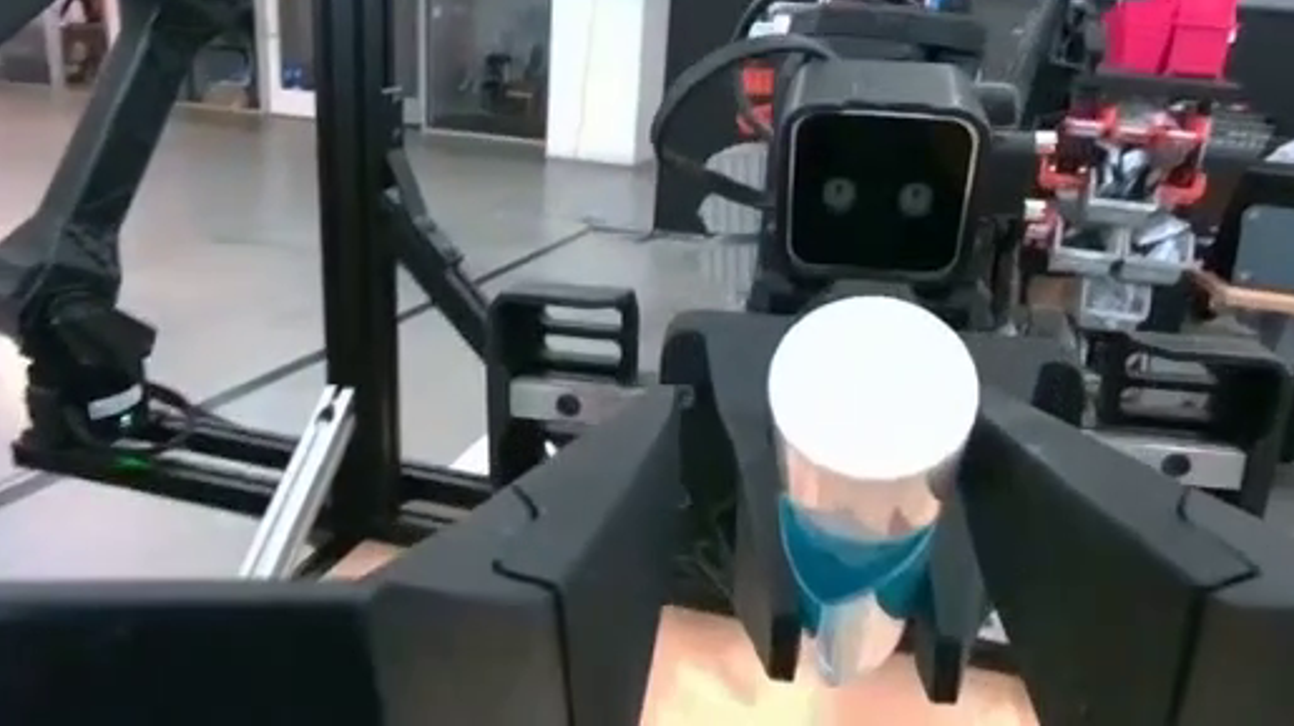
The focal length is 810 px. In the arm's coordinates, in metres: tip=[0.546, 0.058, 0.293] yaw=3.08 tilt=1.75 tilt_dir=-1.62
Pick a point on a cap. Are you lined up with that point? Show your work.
Cap: pixel (873, 400)
Going straight down, the gripper lands at: (793, 594)
Offset right in the picture ≈ 0.002 m
Offset up in the picture ≈ -0.023 m (measured in the arm's xy plane; from this camera angle, the point appears above the landing spot)
Picture right, in the arm's axes = (cos(yaw), sin(yaw)) = (cos(3.08), sin(3.08)) = (-0.998, 0.062)
Picture up, in the arm's axes = (-sin(yaw), cos(yaw)) = (-0.062, -0.998)
Move = offset right × picture right + offset up × picture up = 0.002 × (-0.998, 0.062) + (-0.023) × (-0.062, -0.998) = (-0.001, 0.023) m
Goal = tip + move = (0.546, 0.058) + (-0.001, 0.023) = (0.545, 0.081) m
Distance to move = √((-0.001)² + 0.023²) = 0.023 m
Lined up (within 0.02 m)? 0.023 ≥ 0.02, so no
